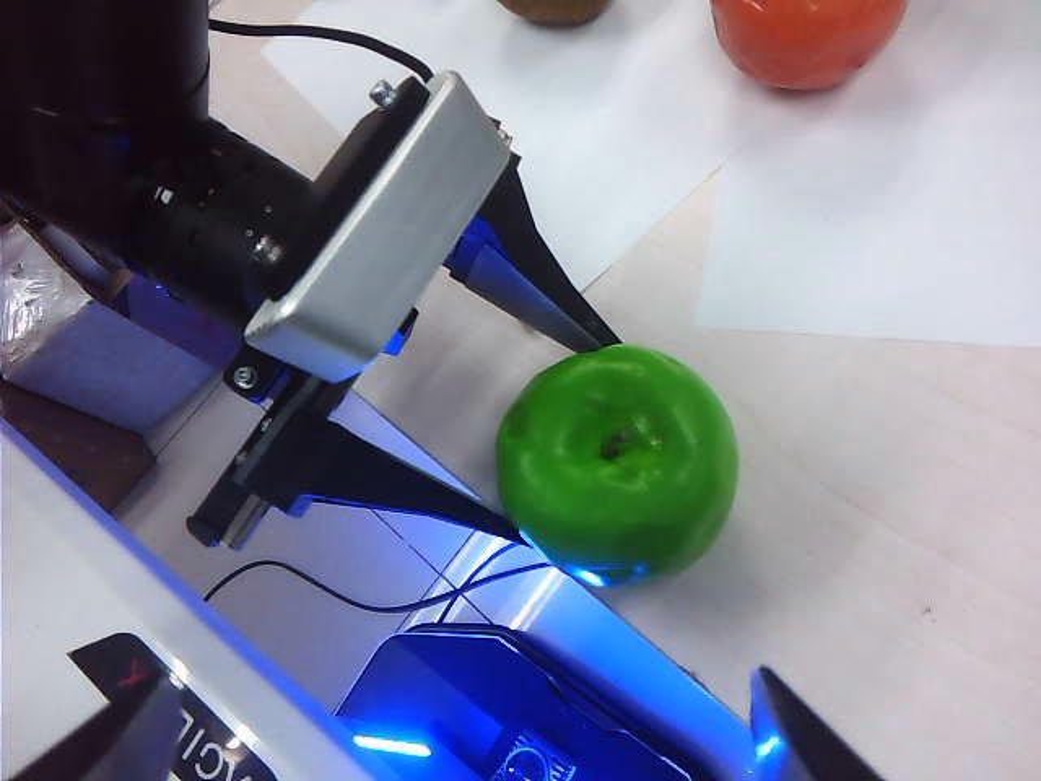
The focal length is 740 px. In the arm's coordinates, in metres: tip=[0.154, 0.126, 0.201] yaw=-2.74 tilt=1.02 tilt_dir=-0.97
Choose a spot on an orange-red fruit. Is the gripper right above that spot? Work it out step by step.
Orange-red fruit: pixel (805, 36)
Going straight down, the gripper lands at: (676, 718)
Gap right in the image ≈ 0.072 m
Gap up in the image ≈ 0.239 m
Image right, in the arm's axes = (cos(yaw), sin(yaw)) = (cos(-2.74), sin(-2.74)) = (-0.920, -0.391)
Image up, in the arm's axes = (-sin(yaw), cos(yaw)) = (0.391, -0.920)
Move = gap right × image right + gap up × image up = 0.072 × (-0.920, -0.391) + 0.239 × (0.391, -0.920) = (0.027, -0.248) m
Goal = tip + move = (0.154, 0.126) + (0.027, -0.248) = (0.181, -0.122) m
Length of the move = √(0.027² + (-0.248)²) = 0.249 m
Lined up (within 0.02 m)? 0.249 ≥ 0.02, so no
